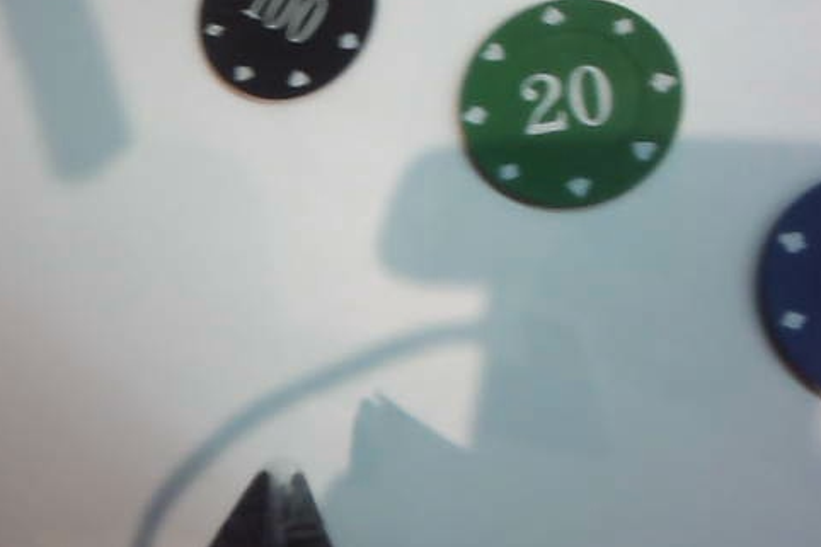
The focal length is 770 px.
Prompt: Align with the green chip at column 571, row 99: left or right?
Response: right

